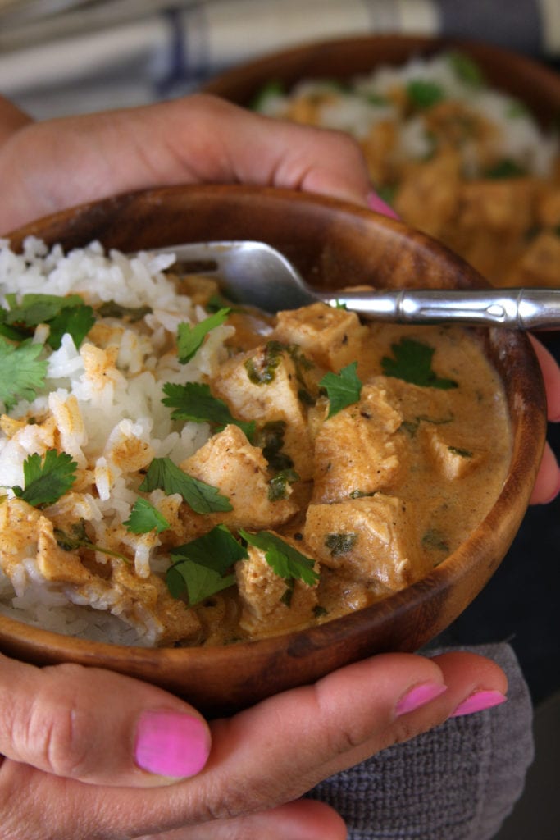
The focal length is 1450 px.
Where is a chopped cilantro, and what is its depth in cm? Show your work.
Location: (202, 407)
Edges: (164, 390), (253, 429)
Size in pixels = sqrt((253 - 164)^2 + (429 - 390)^2) = 97 px
Physical size ≈ 2.0 cm
Distance = focal length * physical size / size in pixels = 1450 * 2.0 / 97 = 29.9 cm
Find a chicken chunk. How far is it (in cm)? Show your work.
Location: (269, 398)
Edges: (240, 356), (312, 470)
Size in pixels = sqrt((312 - 240)^2 + (470 - 356)^2) = 135 px
Physical size ≈ 2.8 cm
Distance = focal length * physical size / size in pixels = 1450 * 2.8 / 135 = 30.1 cm
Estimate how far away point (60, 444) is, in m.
0.285
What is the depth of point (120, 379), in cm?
30.0
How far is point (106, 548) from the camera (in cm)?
27.5
